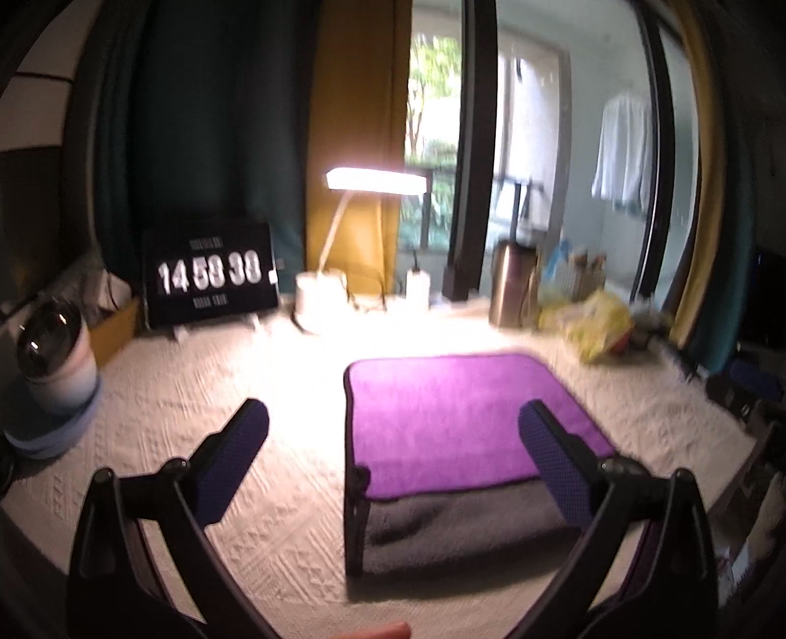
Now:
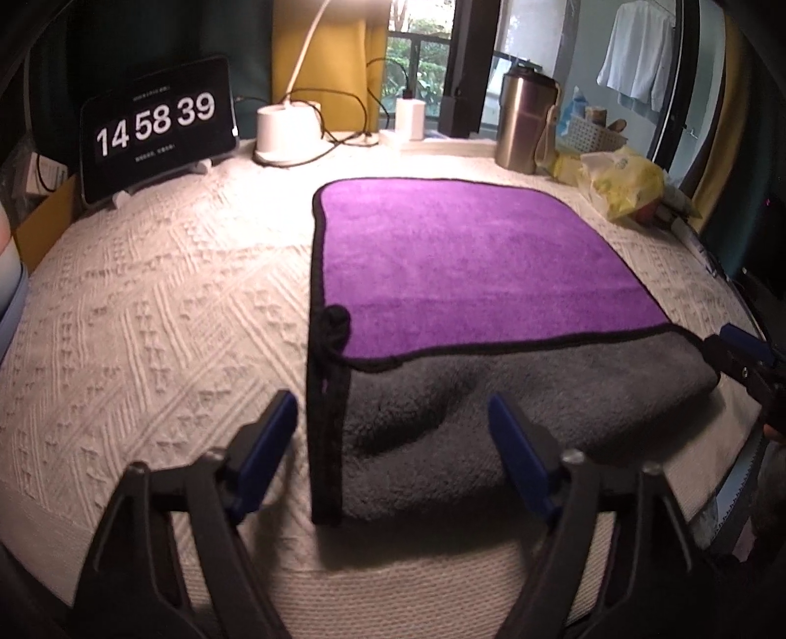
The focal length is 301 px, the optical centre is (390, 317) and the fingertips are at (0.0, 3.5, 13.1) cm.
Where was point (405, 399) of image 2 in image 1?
[398, 517]
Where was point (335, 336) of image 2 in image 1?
[361, 483]
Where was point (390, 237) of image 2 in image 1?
[397, 411]
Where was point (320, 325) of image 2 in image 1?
[352, 476]
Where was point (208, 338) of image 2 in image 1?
[279, 477]
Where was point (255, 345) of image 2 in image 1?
[311, 484]
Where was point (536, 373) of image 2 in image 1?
[482, 503]
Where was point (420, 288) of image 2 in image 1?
[414, 450]
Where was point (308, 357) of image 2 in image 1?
[344, 494]
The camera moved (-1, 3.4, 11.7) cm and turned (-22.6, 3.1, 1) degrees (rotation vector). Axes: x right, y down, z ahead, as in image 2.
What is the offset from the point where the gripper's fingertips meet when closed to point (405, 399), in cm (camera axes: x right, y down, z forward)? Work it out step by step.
In image 1: (398, 517)
Lens distortion: too large to triangulate
Estimated depth: about 12.3 cm
Right of the camera = (x - centre x) * depth / focal length = (405 - 390) * 12.3 / 301 = 0.6 cm
Down from the camera = (y - centre y) * depth / focal length = (399 - 317) * 12.3 / 301 = 3.4 cm
Offset = (right, down, depth) - fingertips = (0.6, 3.4, 12.3) - (0.0, 3.5, 13.1) = (0.6, -0.1, -0.8) cm
Would closing now pinch that exact spot? yes
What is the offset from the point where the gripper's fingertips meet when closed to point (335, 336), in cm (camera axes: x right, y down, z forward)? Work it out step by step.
In image 1: (361, 483)
Lens distortion: too large to triangulate
Estimated depth: about 15.2 cm
Right of the camera = (x - centre x) * depth / focal length = (335 - 390) * 15.2 / 301 = -2.8 cm
Down from the camera = (y - centre y) * depth / focal length = (336 - 317) * 15.2 / 301 = 1.0 cm
Offset = (right, down, depth) - fingertips = (-2.8, 1.0, 15.2) - (0.0, 3.5, 13.1) = (-2.8, -2.5, 2.1) cm
Would closing now pinch that exact spot? no
